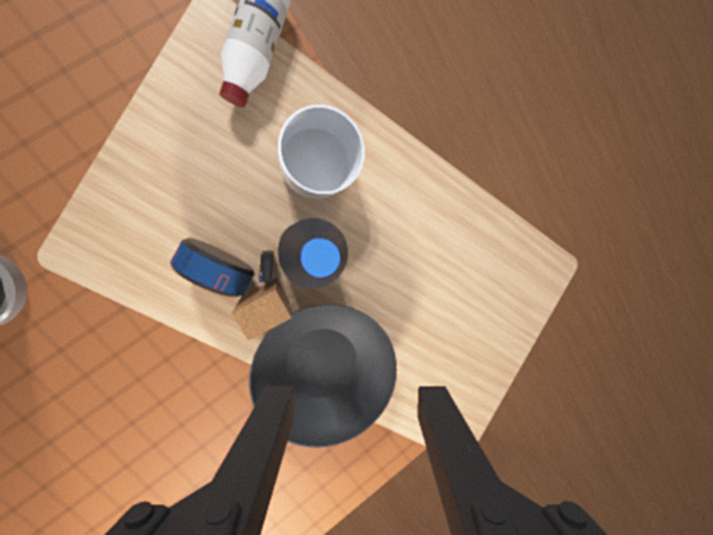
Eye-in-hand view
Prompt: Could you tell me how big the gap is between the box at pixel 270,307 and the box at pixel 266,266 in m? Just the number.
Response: 0.006

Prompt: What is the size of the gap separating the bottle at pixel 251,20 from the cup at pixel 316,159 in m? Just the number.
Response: 0.054

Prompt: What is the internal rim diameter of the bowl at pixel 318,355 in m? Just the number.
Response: 0.181

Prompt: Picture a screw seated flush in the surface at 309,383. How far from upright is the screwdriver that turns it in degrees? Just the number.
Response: 0

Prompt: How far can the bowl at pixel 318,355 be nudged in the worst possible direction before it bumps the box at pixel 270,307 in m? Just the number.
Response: 0.006

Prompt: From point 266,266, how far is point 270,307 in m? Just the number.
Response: 0.047

